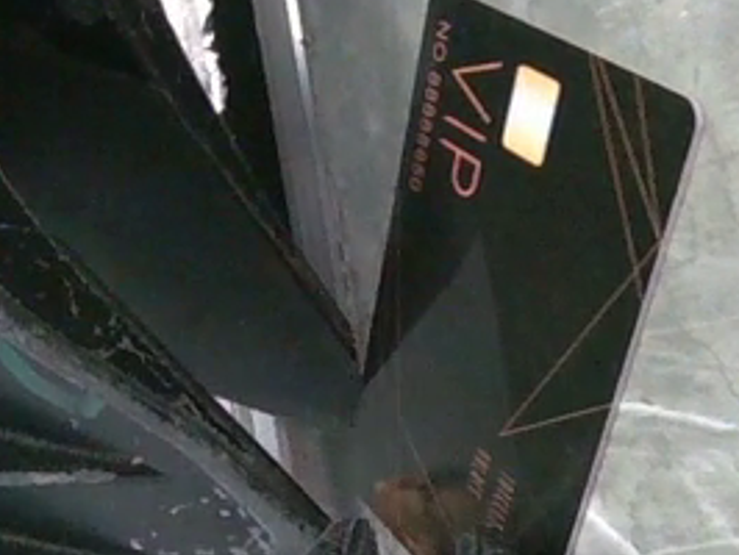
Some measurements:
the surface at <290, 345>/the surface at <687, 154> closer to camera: surface at <687, 154>
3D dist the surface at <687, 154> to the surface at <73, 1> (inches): 3.3
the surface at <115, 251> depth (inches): 6.9
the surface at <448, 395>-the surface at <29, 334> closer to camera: surface at <29, 334>
